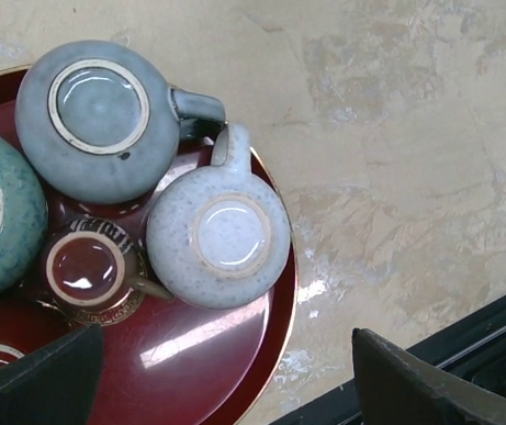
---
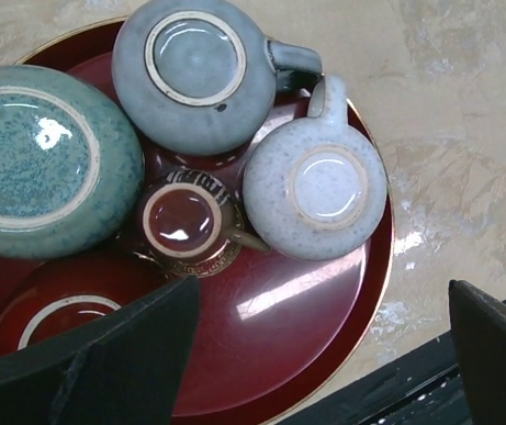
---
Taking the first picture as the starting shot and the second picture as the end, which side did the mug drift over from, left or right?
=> left
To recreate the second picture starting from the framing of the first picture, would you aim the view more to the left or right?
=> left
